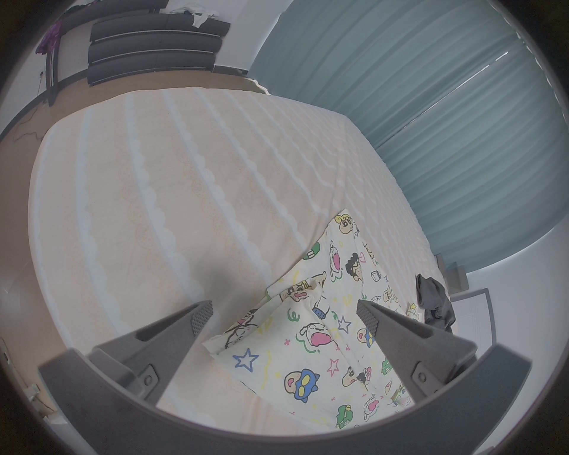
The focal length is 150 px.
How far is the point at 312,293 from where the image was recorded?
0.175 meters

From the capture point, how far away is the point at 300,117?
0.451 meters

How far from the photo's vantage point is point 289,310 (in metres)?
0.161

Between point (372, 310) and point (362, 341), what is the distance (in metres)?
0.229

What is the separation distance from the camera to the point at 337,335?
171 millimetres

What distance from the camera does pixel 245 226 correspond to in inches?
7.48

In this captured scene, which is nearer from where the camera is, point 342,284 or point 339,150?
point 342,284

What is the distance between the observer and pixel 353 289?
24.7cm

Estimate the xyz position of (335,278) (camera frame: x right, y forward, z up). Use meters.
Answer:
(0.084, 0.237, -0.084)

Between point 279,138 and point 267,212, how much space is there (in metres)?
0.208

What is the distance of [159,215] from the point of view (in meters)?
0.137

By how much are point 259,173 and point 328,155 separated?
0.886 ft

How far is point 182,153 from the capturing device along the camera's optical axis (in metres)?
0.176

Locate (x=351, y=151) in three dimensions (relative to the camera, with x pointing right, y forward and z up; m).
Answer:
(0.282, 0.572, 0.316)

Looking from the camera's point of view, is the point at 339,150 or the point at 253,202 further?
the point at 339,150

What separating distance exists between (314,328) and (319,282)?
0.207 feet

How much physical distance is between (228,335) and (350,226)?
0.917ft

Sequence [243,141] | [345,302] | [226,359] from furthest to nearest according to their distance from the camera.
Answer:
[243,141] > [345,302] > [226,359]

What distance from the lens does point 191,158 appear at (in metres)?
0.182

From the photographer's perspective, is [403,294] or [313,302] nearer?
[313,302]

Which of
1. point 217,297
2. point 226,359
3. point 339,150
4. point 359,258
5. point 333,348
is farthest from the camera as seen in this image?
point 339,150

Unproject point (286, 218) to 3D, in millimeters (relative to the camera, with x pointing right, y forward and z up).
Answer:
(3, 232, 13)

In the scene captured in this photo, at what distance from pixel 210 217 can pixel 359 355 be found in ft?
1.052
